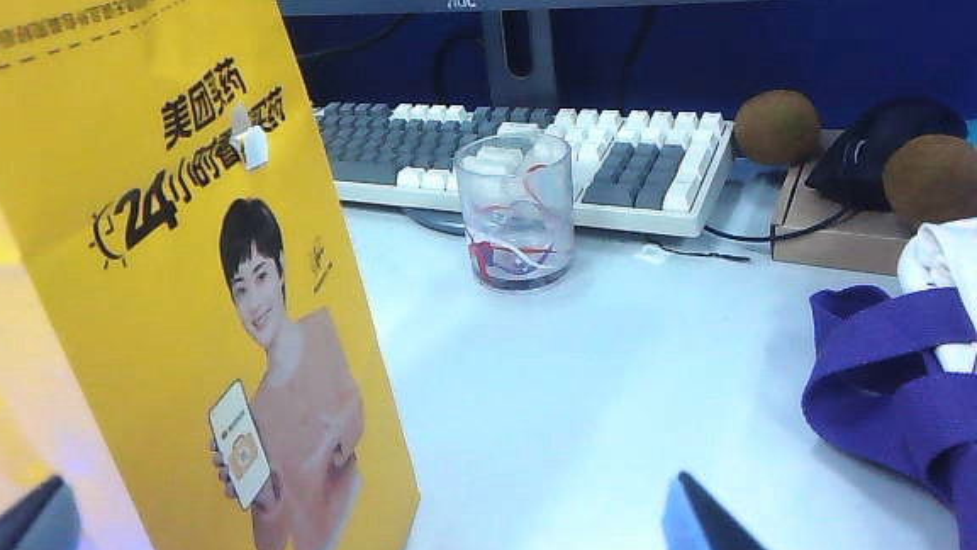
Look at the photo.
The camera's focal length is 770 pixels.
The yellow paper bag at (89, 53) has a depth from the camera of 17.9 centimetres.
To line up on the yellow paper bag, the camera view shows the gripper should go up.
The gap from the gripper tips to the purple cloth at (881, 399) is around 33.5 centimetres.
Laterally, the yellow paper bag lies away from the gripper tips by 7.5 centimetres to the left.
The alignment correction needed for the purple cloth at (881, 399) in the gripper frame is 20.4 centimetres to the right and 18.5 centimetres down.
